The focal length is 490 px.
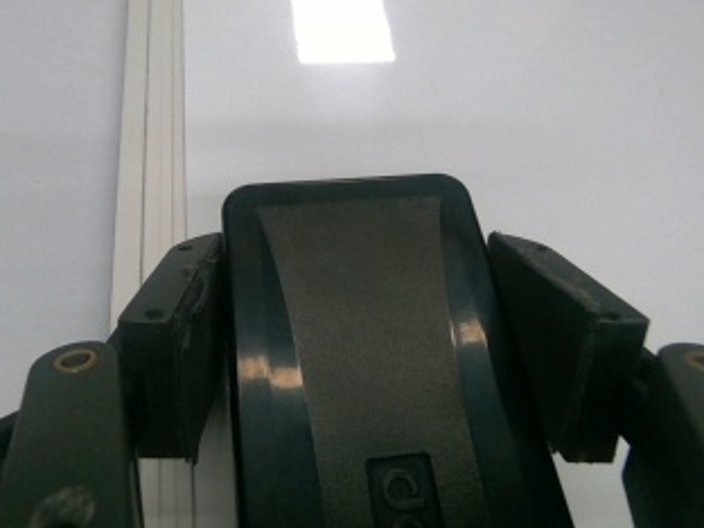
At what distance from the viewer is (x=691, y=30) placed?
7.59 inches

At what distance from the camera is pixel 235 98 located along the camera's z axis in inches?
5.78

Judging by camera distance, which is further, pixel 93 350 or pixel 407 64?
pixel 407 64

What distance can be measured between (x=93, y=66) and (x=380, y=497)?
0.511 feet

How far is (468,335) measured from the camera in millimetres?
82

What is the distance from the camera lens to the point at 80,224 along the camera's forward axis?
0.12m

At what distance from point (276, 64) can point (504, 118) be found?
0.244 feet

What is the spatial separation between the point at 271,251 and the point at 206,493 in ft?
0.16

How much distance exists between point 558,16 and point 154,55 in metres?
0.14

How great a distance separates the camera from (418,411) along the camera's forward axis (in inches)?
2.94

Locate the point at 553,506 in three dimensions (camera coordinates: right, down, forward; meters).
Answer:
(0.028, 0.034, 0.071)

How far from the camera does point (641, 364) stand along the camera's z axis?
0.238ft

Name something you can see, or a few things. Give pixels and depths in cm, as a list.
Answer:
- black eraser [357,366]: 7.7 cm

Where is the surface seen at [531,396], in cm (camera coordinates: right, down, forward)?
(2.8, 2.1, 8.1)

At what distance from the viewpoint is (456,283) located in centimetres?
8.7

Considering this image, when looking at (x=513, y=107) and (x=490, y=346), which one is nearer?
(x=490, y=346)

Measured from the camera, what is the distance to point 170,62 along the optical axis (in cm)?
14.6

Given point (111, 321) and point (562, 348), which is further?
point (111, 321)
